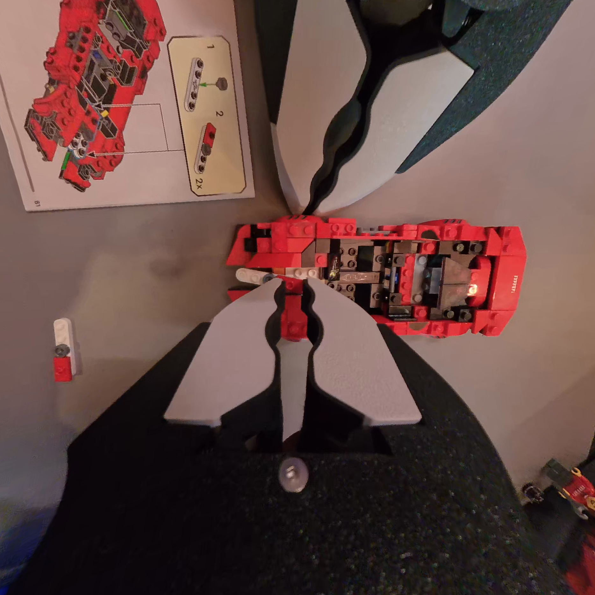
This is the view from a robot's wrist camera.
Tell which is farther away: the point at (60,398) or the point at (357,133).
=> the point at (60,398)
Find the distance between the point at (296,32) and the camera.
=> It's roughly 8.3 centimetres from the lens.
How far away from the viewer does the point at (252,147) sit?
=> About 14.9 centimetres.
How far away does the point at (89,194) sit from the point where this was shot?
=> Somewhere near 14.6 centimetres.
